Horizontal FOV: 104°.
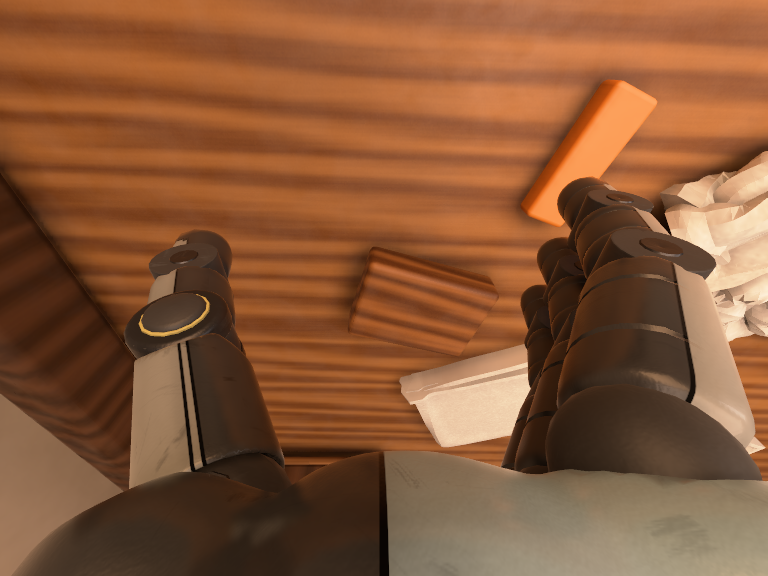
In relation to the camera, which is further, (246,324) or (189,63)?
(246,324)

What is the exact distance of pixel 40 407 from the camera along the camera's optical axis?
39.6cm

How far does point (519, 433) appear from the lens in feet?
0.351

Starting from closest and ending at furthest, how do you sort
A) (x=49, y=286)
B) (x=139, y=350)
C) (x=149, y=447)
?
(x=149, y=447)
(x=139, y=350)
(x=49, y=286)

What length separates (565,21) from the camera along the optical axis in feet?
0.883

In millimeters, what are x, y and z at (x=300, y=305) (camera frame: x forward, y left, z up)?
(465, 129, -27)

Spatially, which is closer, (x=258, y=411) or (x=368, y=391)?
(x=258, y=411)

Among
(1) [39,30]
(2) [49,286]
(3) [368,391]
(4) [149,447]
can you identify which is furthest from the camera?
(3) [368,391]

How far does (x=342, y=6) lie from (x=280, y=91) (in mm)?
91

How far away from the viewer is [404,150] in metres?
0.332

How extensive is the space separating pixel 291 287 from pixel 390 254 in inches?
6.28

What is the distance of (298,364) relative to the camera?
0.548 metres

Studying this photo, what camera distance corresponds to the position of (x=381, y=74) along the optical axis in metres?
0.291

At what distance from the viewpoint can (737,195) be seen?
1.044 feet

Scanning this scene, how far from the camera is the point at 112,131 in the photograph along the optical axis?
0.319 metres

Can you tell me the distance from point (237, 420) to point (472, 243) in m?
0.376

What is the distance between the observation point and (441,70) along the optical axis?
0.950 feet

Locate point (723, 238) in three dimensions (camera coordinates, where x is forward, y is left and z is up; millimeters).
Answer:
(323, -363, 53)

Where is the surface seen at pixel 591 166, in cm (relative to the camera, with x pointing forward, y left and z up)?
(31.5, -21.7, 12.7)

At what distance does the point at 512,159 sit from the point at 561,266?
0.257m

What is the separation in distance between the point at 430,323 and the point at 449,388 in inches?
6.76

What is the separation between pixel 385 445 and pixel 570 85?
2.458ft

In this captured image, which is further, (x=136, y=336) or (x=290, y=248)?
(x=290, y=248)
